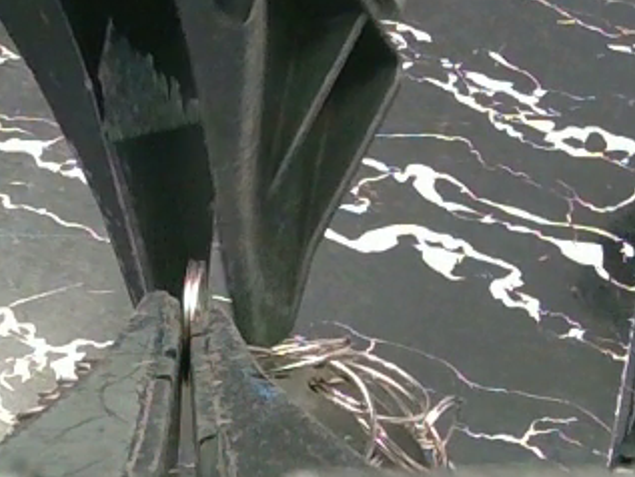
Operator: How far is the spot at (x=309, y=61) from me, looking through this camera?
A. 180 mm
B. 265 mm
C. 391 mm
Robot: A
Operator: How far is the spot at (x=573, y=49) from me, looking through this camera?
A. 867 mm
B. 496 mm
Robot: B
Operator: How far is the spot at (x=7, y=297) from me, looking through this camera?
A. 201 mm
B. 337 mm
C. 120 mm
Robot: B
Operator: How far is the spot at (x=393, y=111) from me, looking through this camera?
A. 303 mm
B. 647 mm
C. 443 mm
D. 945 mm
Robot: C
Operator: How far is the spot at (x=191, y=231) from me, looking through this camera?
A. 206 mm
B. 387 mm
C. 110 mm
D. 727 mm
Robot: A
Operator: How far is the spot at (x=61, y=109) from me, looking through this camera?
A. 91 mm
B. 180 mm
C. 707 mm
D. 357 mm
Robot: B
